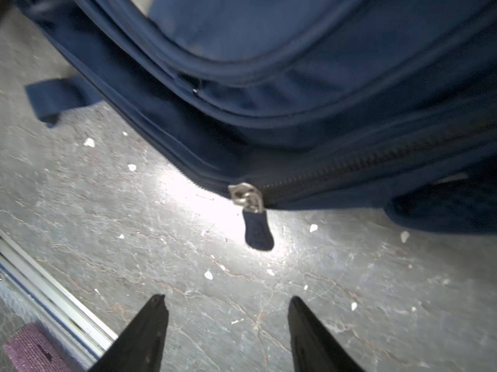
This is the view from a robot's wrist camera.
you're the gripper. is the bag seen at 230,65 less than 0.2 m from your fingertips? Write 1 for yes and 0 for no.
1

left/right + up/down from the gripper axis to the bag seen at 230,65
right: 0.002 m; up: 0.090 m

